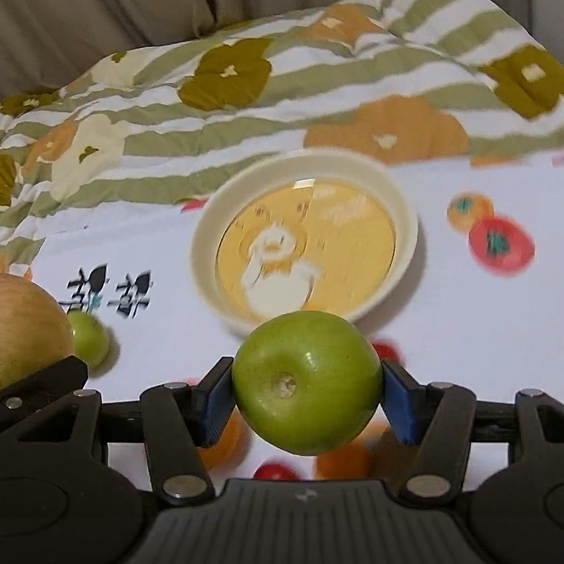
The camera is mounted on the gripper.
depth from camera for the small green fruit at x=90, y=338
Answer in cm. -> About 32.9 cm.
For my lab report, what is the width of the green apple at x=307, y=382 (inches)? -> About 1.7 in.
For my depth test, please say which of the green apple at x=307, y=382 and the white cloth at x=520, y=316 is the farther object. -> The white cloth.
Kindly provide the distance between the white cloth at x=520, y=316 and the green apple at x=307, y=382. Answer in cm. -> About 24.8 cm.
